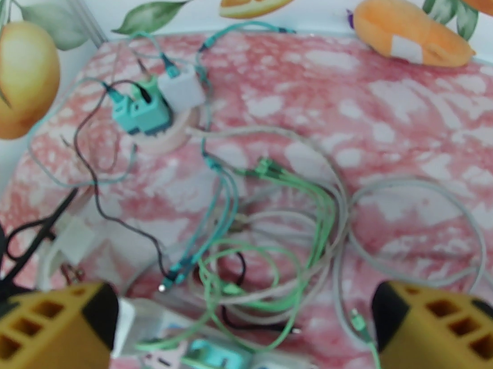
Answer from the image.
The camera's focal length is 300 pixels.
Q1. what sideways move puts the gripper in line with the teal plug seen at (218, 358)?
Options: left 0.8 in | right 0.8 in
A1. left 0.8 in

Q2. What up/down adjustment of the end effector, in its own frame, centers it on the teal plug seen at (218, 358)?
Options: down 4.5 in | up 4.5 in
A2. down 4.5 in

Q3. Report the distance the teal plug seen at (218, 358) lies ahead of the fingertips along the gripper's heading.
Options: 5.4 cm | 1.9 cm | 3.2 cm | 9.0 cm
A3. 3.2 cm

